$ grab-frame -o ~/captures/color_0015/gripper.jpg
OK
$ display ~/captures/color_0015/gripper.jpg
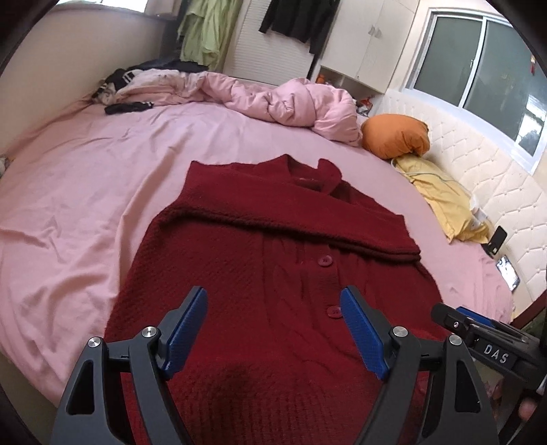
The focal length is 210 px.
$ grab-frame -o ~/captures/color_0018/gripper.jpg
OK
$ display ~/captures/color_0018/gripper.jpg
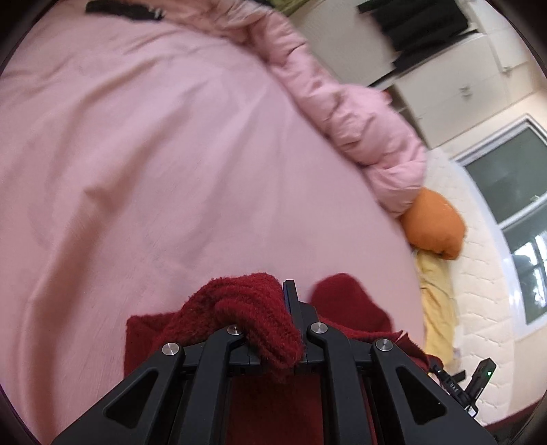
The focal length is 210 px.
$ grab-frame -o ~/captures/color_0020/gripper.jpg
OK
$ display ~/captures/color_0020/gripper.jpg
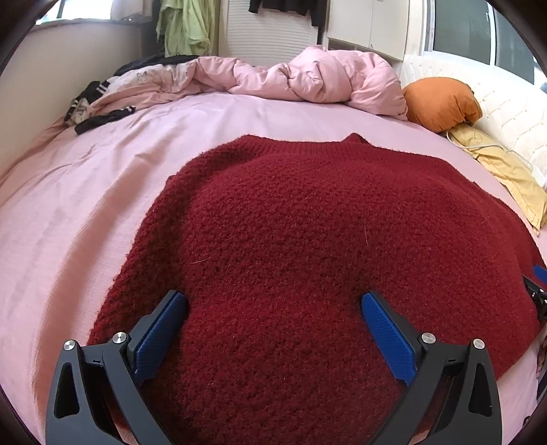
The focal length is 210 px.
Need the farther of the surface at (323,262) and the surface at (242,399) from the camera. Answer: The surface at (323,262)
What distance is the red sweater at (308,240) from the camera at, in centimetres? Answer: 11.7 centimeters
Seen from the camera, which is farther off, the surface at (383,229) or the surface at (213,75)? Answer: The surface at (213,75)
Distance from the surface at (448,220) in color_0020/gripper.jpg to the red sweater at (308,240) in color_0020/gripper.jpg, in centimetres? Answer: 12.6 centimeters
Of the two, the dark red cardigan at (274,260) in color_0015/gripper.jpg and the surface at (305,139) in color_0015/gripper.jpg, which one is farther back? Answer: The surface at (305,139) in color_0015/gripper.jpg
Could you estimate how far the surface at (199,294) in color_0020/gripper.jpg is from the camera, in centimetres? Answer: 10.3 centimeters
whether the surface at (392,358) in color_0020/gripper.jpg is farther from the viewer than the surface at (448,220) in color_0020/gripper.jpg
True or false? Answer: False
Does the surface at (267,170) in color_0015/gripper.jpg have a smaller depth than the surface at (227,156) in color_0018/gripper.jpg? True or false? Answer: False
